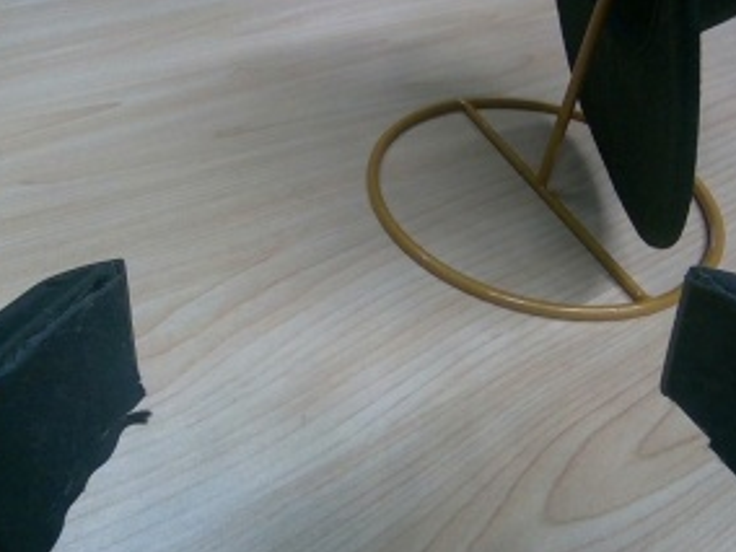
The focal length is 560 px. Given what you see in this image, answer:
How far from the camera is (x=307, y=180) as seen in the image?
0.258m

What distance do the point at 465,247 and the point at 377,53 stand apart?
0.592ft

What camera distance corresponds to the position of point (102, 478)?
0.157 m

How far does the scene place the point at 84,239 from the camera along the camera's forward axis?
0.222 m

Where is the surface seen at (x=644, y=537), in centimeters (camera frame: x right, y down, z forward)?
(7.6, 7.2, 15.7)

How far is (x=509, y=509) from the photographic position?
160mm

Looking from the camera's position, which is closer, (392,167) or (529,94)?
(392,167)

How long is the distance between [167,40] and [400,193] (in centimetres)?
20.6

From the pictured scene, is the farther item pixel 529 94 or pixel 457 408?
pixel 529 94

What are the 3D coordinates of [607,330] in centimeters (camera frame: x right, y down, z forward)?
(8.7, 2.0, 20.8)

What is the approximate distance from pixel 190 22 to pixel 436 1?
0.183 metres

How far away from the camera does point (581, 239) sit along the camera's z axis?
24.0cm

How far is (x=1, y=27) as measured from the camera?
350 mm

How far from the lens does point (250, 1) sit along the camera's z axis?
40.2 centimetres

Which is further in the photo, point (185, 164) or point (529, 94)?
point (529, 94)

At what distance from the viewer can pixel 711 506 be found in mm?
165

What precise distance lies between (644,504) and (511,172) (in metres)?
0.159

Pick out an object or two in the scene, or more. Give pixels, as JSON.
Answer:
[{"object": "ring", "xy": [421, 250]}]
